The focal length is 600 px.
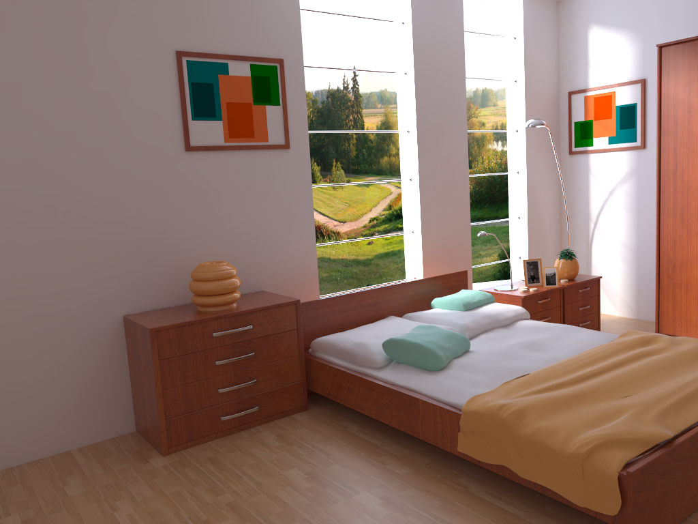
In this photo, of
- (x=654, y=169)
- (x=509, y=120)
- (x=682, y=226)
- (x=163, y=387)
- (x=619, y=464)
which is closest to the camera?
(x=619, y=464)

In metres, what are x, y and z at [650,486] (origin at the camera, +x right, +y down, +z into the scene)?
(0.96, 0.71, 1.93)

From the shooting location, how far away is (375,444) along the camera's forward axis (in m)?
2.84

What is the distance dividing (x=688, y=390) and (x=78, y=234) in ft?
9.14

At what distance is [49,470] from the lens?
278cm

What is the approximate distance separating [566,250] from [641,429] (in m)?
2.44

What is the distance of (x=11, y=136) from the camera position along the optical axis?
2.74 meters

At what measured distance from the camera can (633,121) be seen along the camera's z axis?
15.2 feet

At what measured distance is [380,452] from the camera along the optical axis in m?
2.75

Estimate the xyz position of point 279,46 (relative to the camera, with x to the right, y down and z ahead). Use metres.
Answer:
(-0.41, -1.25, 3.51)

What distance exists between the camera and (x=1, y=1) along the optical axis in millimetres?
2679

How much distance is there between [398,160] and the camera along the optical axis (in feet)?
21.4

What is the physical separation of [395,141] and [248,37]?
10.8 ft

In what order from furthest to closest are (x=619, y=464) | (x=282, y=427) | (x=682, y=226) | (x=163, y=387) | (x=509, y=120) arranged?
(x=509, y=120)
(x=682, y=226)
(x=282, y=427)
(x=163, y=387)
(x=619, y=464)

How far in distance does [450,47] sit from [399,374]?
2.58 m

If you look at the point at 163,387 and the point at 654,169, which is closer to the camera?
the point at 163,387

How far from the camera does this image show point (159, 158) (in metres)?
3.15

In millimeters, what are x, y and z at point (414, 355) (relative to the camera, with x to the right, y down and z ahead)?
(318, 449, 2920)

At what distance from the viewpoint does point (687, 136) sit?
3.90 meters

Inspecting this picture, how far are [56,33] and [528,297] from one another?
3062mm

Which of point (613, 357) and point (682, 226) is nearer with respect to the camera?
point (613, 357)

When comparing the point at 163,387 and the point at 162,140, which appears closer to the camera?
the point at 163,387

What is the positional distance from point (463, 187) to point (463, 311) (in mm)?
1191
